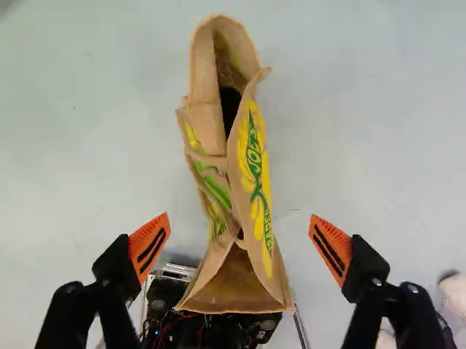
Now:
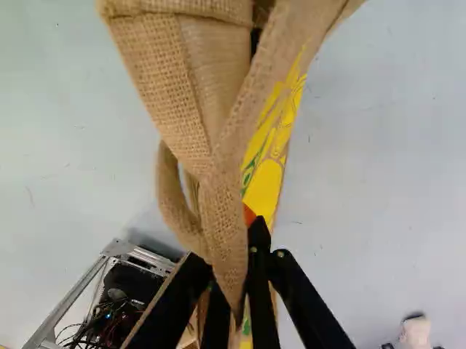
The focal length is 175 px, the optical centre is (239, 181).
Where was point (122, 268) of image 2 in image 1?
[159, 282]
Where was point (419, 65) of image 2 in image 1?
[349, 54]
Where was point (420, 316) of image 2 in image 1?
[454, 274]
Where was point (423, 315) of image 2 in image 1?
[457, 273]
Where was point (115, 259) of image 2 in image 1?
[152, 276]
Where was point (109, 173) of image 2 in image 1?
[133, 207]
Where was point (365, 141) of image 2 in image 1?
[327, 126]
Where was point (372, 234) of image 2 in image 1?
[368, 203]
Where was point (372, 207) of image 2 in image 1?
[357, 179]
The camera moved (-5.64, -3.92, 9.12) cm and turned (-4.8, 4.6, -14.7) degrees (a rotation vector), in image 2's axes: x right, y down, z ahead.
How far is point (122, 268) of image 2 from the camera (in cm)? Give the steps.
Match in image 1: (159, 282)
Lens distortion: small
With the camera's turn undone = (159, 282) rotated by (4.8, -4.6, 14.7) degrees = (123, 242)
Parallax in y = 242 - 268 = -26 px
Pixels from centre = 242 - 181 = 61 px
Depth = (focal length * move down - pixels from centre * move ahead) / parallax = (175 * (-3.92) - 61 * 9.12) / (-26) = (-686 - 556.32) / (-26) = -1242.32 / (-26) = 47.8 cm
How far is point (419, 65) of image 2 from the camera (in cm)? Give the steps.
Match in image 1: (349, 54)
Lens distortion: too large to triangulate
Depth ~ 36.8 cm
